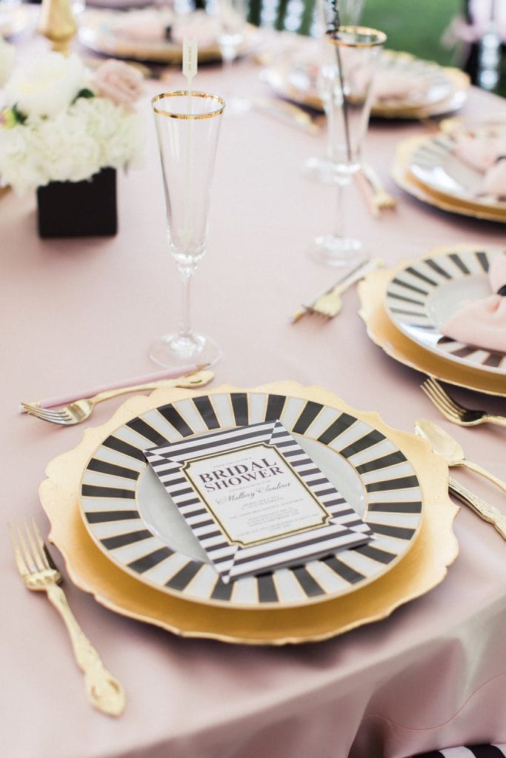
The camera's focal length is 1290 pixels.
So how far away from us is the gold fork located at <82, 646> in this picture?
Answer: about 0.922 m
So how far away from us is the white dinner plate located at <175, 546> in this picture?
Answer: about 0.978 m
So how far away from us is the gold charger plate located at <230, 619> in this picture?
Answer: about 0.931 m
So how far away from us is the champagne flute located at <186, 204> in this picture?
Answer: about 1.205 m
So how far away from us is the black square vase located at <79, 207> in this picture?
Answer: about 1.496 m
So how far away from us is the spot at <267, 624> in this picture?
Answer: about 0.929 m
